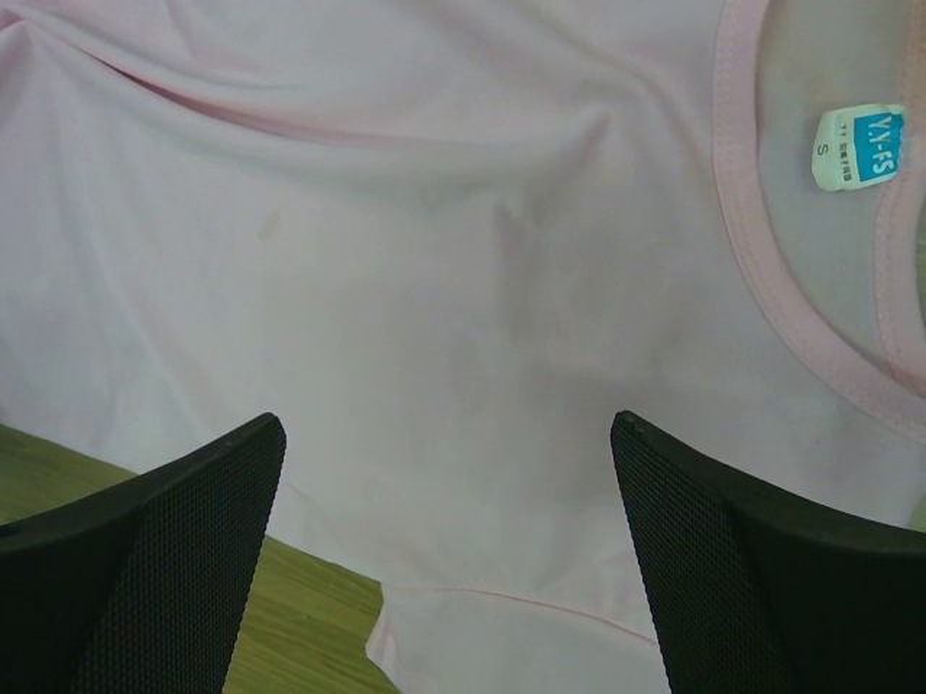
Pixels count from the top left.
Prompt: How far should you strafe to line up with the blue label? A rough figure will do. Use a full sentence.
Response: Measured sideways from the fingers, the position of the blue label is 6 inches right.

Prompt: By how much should the gripper move forward to bring its tips level with the blue label? A rough figure will do. Use a full sentence.
Response: Only counting the approach direction, the blue label is forward of the fingertip plane by 3 inches.

Prompt: Would you say the pink cloth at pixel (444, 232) is less than 3 inches from the gripper's fingertips? Return a boolean.
Response: False

